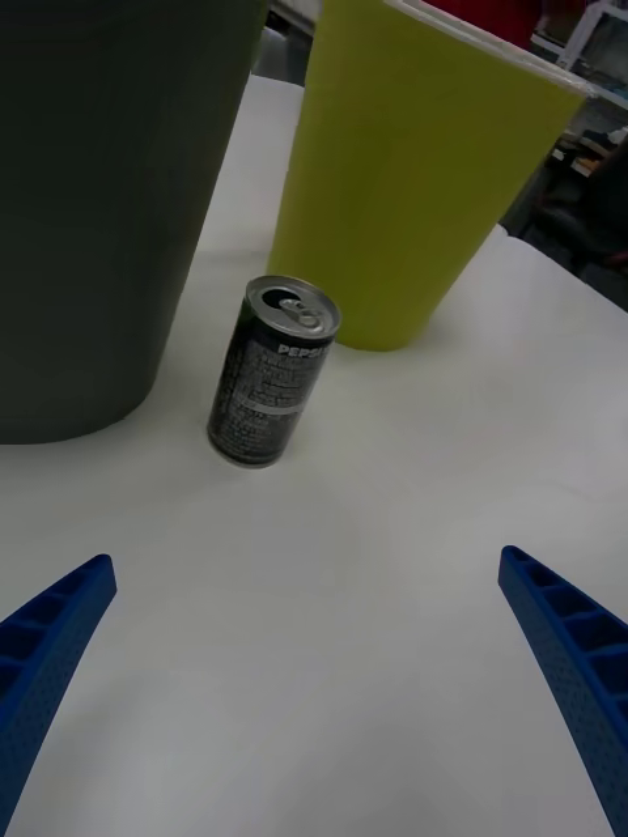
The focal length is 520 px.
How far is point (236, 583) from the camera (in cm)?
26.0
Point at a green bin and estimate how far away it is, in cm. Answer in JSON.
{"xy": [419, 171], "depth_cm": 33.3}
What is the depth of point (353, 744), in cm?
22.5
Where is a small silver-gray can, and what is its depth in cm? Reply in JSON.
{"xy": [274, 373], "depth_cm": 26.7}
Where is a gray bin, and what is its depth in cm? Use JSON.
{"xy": [106, 198], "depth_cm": 19.2}
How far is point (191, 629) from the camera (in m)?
0.238
